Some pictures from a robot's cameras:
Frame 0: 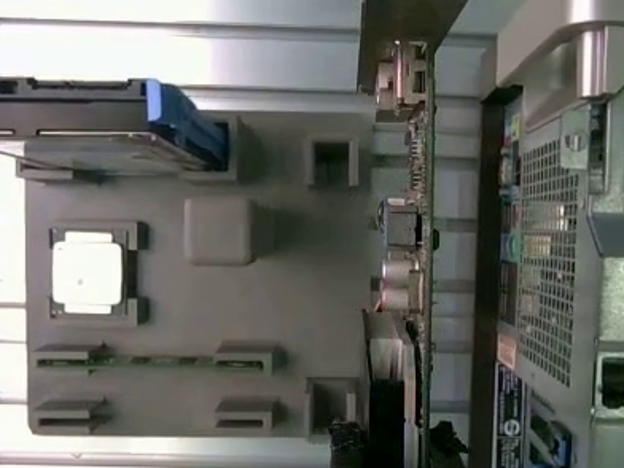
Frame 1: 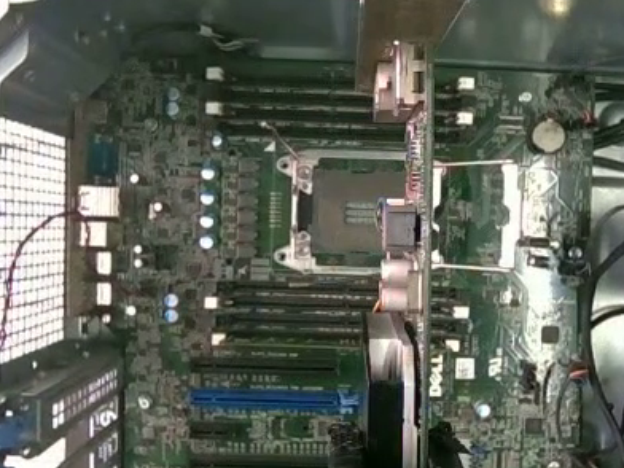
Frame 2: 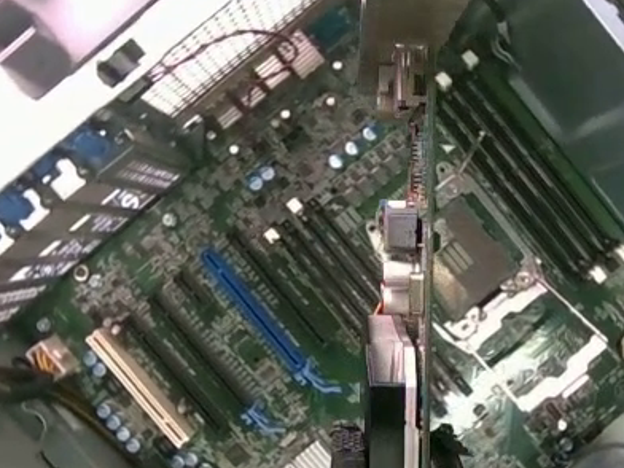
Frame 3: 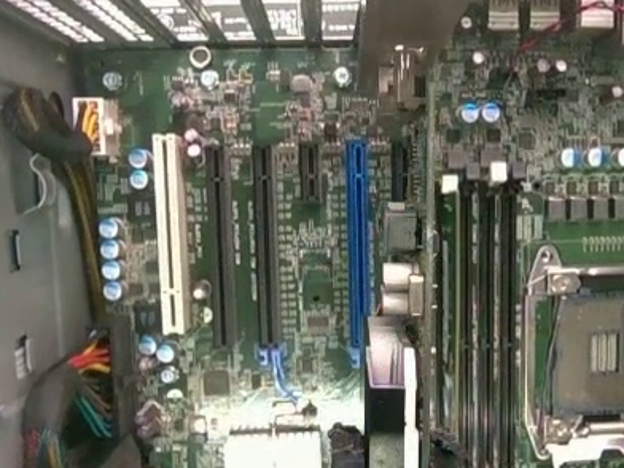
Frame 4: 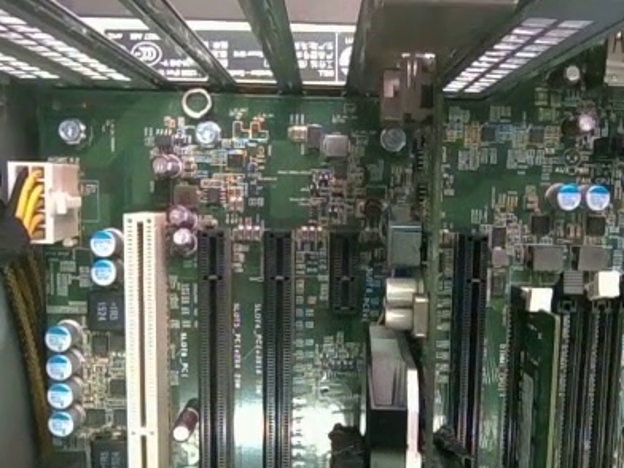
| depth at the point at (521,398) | 200 mm. |
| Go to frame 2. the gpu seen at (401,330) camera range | 148 mm. |
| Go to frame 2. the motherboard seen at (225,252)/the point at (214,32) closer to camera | The point at (214,32). |
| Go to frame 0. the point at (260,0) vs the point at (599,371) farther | The point at (260,0). |
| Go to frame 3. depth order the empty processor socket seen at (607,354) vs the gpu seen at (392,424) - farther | The empty processor socket. |
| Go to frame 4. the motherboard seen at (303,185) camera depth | 202 mm. |
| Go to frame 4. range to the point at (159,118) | 201 mm. |
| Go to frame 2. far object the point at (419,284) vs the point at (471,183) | The point at (471,183). |
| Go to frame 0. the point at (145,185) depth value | 405 mm. |
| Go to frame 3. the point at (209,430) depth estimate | 292 mm. |
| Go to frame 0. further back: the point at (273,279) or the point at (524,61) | The point at (273,279). |
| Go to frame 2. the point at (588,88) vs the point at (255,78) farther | The point at (255,78). |
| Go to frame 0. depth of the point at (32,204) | 409 mm. |
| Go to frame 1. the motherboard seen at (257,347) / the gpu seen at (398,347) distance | 257 mm. |
